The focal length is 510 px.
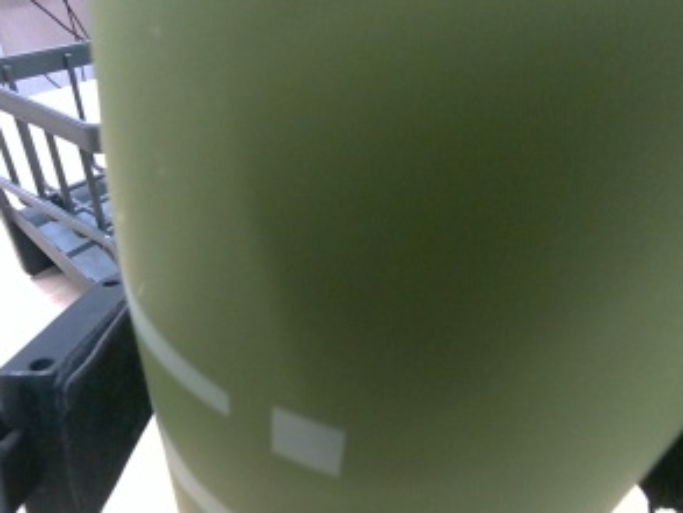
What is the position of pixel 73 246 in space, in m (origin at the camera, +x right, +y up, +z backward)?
(-0.117, 0.005, -0.215)

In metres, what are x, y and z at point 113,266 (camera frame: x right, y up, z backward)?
(-0.099, -0.005, -0.215)

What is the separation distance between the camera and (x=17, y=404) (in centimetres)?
6.3

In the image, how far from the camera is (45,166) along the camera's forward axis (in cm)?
34.3

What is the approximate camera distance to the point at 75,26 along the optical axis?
1475mm

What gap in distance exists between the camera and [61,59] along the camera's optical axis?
0.220 meters

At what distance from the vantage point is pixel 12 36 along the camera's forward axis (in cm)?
137.2

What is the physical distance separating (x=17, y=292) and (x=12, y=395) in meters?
0.209

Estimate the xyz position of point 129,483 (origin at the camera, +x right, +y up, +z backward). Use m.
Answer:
(-0.072, -0.077, -0.168)

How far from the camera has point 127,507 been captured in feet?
0.531

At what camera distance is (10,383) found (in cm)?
6.2

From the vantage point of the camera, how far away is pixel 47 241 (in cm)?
21.3

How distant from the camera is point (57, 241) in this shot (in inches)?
8.41
